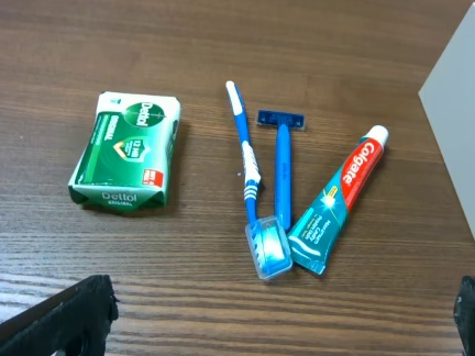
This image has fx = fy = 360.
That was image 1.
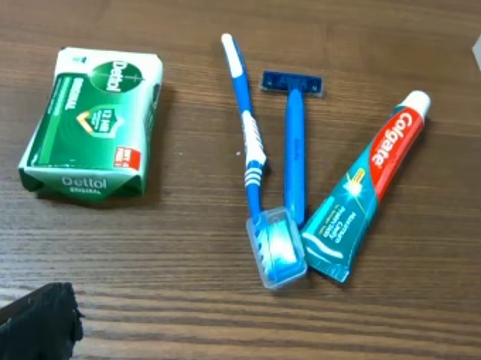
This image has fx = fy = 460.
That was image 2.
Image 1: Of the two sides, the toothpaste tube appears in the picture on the right.
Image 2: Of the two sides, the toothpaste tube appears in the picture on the right.
